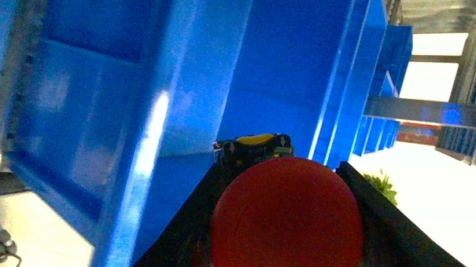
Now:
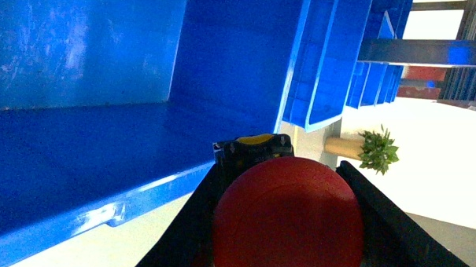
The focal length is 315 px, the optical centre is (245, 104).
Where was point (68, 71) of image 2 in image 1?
hidden
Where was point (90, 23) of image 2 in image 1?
[171, 94]
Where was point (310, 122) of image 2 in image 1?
hidden
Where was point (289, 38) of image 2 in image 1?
[316, 109]
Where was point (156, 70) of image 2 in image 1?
[208, 126]
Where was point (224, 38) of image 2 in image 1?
[263, 104]
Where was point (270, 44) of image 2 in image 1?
[301, 112]
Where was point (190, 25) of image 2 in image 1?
[235, 91]
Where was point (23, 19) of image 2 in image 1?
hidden
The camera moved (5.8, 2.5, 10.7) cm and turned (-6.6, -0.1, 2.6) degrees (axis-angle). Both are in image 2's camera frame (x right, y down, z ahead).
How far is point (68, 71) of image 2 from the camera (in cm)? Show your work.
In image 1: hidden, so can't triangulate
Depth by eye ≈ 31.4 cm
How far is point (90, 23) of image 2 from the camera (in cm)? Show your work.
In image 1: (171, 94)
Lens distortion: small
Without the rotation = (171, 94) rotated by (6.6, 0.1, -2.6) degrees = (170, 61)
Disparity in x = 170 - 90 = 80 px
Pixels from centre = 170 - 245 = -75 px
Depth = (focal length × move right - pixels from centre × move ahead) / disparity = (315 × 5.8 - (-75) × 10.7) / 80 = (1827 - (-802.5)) / 80 = 2629.5 / 80 = 32.9 cm
